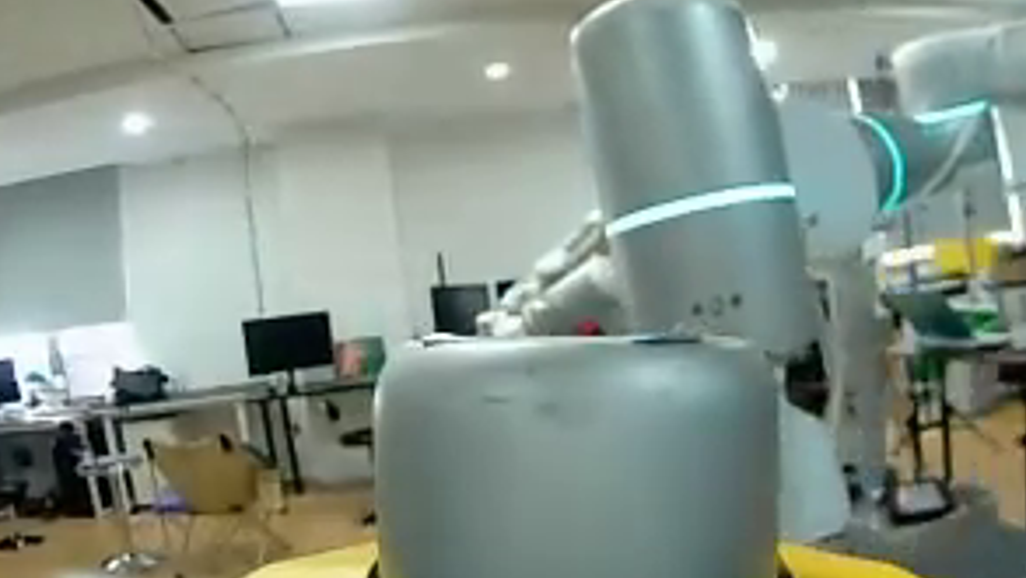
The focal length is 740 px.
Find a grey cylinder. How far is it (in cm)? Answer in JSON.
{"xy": [684, 131], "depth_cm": 33.8}
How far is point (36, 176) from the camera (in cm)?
430.2
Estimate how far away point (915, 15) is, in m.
4.39
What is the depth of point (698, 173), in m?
0.34
